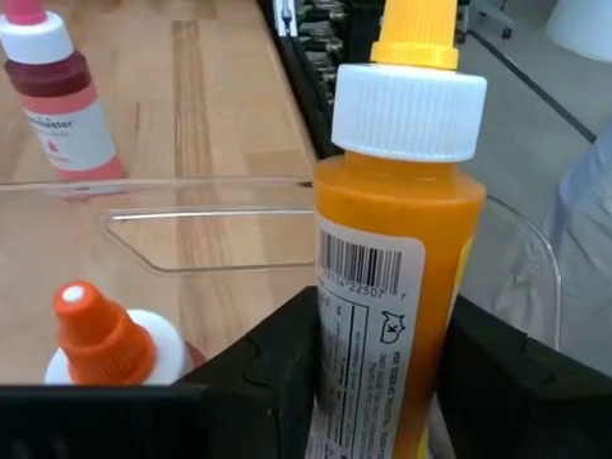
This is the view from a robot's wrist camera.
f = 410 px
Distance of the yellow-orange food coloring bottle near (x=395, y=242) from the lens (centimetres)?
Roughly 7.1 centimetres.
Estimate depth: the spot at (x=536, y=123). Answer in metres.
That's 1.962 metres.
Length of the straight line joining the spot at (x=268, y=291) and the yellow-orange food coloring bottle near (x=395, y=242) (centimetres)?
About 15.8 centimetres apart.
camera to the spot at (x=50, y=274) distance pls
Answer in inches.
Looks like 8.7 inches.
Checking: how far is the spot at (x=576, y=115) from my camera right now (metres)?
Somewhere near 2.042 metres.
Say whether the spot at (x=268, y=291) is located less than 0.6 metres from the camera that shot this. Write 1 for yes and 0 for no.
1
